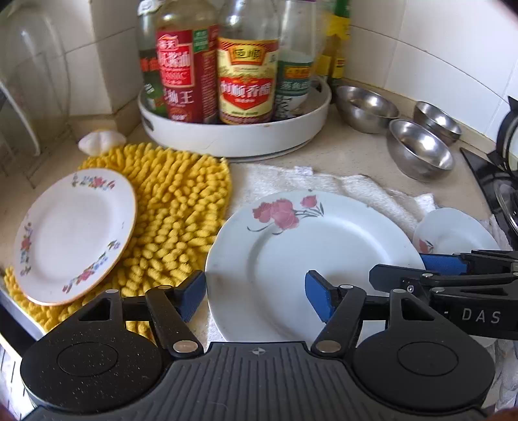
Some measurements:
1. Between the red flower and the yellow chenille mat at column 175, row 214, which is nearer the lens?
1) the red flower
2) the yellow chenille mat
1
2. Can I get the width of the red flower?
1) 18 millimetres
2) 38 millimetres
1
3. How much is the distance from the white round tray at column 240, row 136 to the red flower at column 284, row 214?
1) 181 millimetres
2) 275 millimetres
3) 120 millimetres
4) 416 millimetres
3
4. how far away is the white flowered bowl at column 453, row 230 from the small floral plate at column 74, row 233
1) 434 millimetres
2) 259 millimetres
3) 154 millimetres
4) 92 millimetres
1
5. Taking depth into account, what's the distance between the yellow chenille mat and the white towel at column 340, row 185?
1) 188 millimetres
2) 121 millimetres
1
